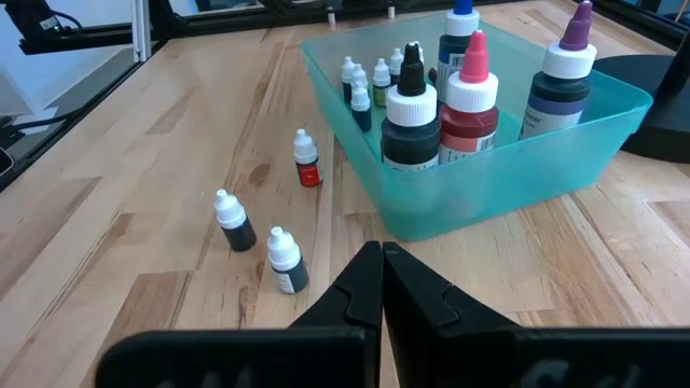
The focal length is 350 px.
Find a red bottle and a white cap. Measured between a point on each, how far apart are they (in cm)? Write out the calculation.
Red bottle: pixel (468, 109), depth ≈ 19.5 cm
White cap: pixel (284, 248), depth ≈ 19.6 cm
Gap across the image ≈ 12.8 cm
Depth gap = 19.6 − 19.5 = 0.1 cm
Distance = √(gap across the image² + depth gap²) = √(12.8² + 0.1²) = 12.8 cm
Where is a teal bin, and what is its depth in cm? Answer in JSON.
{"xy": [429, 201], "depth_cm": 20.7}
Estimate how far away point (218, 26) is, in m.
0.639
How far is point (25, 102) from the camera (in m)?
2.116
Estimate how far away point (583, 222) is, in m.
0.236
